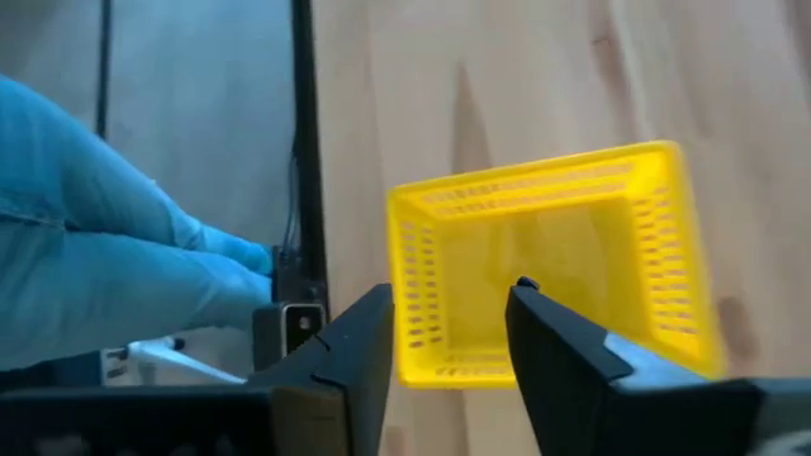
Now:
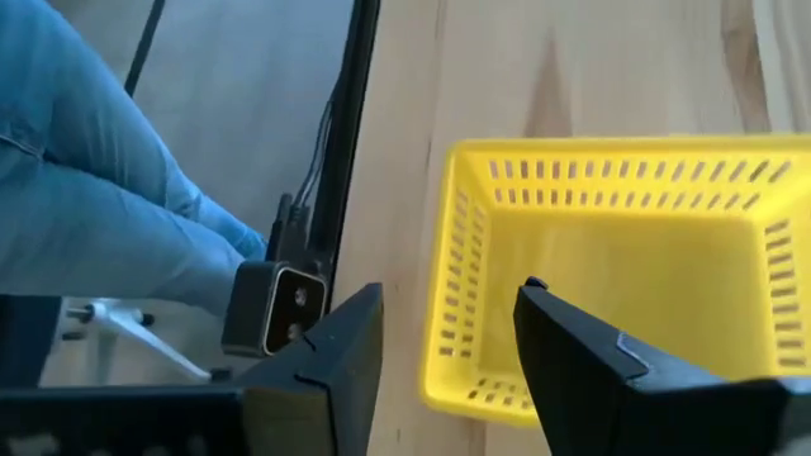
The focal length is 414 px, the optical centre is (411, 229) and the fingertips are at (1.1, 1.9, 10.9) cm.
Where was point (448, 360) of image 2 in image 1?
[420, 349]
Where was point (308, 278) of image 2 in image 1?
[307, 307]
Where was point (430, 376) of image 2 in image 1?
[405, 365]
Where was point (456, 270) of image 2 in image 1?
[412, 282]
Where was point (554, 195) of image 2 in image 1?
[481, 205]
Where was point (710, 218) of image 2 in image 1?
[594, 200]
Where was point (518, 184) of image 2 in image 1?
[453, 203]
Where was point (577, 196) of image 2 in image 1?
[498, 203]
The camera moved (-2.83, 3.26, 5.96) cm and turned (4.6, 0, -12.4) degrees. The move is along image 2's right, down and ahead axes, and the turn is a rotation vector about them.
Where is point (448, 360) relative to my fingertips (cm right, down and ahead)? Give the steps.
In image 1: (420, 349)
Lens distortion: small
With the camera's turn undone = (420, 349) rotated by (-4.6, 0, 12.4) degrees = (390, 385)
Shift in x = 390 - 448 = -58 px
Pixels from centre = 390 - 411 = -21 px
Depth = (focal length * move right - pixels from centre * move ahead) / shift = (414 * (-2.83) - (-21) * 5.96) / (-58) = (-1171.62 - (-125.16)) / (-58) = -1046.46 / (-58) = 18.0 cm
Right of the camera = (x - centre x) * depth / focal length = (448 - 411) * 18.0 / 414 = 1.6 cm
Down from the camera = (y - centre y) * depth / focal length = (360 - 229) * 18.0 / 414 = 5.7 cm
Offset = (right, down, depth) - fingertips = (1.6, 5.7, 18.0) - (1.1, 1.9, 10.9) = (0.5, 3.8, 7.1) cm
Between the fingers? no
